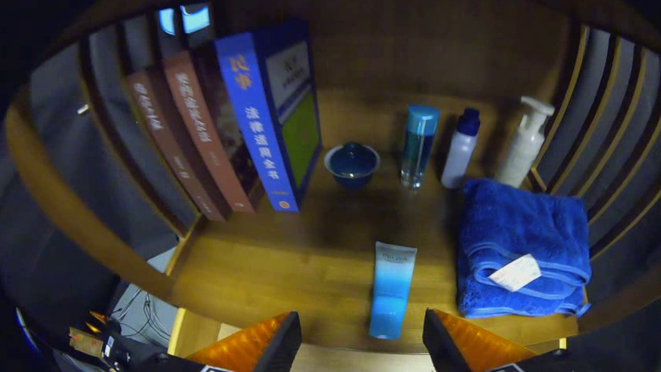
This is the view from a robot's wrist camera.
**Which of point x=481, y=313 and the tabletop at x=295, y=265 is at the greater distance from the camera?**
The tabletop at x=295, y=265.

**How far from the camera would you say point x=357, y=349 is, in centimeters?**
20.1 cm.

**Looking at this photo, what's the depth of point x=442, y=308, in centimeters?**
21.9 cm.

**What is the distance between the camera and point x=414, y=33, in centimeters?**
26.8 cm.

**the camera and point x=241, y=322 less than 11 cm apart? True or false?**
False.

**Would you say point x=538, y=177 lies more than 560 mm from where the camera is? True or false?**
False.

